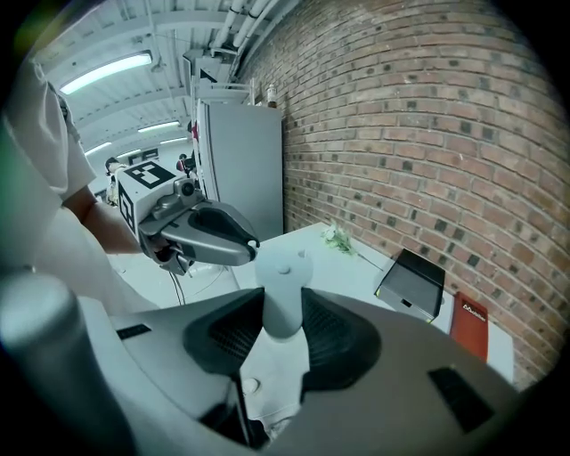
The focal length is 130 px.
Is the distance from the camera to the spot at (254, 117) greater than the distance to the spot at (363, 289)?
Yes
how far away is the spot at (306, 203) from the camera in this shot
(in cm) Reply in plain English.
Around 96cm.
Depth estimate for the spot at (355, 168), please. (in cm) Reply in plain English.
Depth: 58cm.
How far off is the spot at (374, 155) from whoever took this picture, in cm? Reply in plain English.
Close to 48cm.
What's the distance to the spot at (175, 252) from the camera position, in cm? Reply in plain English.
15cm or so.
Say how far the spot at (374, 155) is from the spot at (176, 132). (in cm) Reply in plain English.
It's about 548cm.
